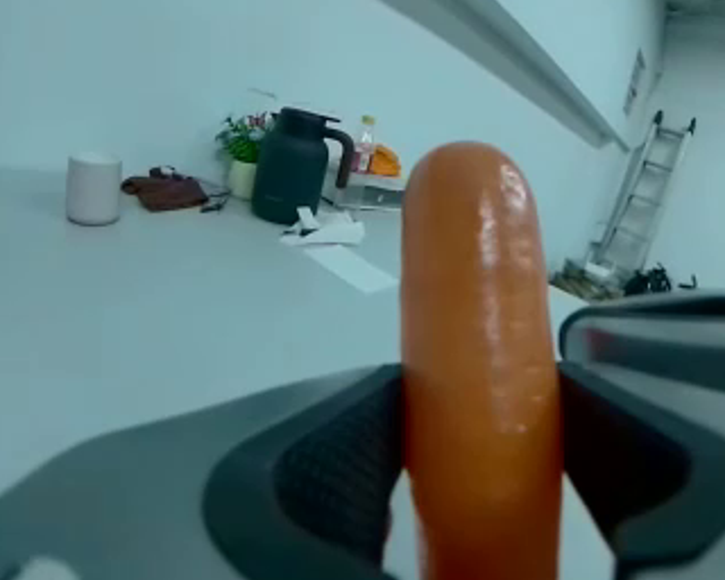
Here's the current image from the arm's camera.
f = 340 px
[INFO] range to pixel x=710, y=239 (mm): 1817
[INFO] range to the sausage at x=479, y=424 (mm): 78
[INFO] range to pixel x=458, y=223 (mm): 87
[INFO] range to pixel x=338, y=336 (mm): 400
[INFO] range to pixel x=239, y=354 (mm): 343
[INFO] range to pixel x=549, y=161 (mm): 1648
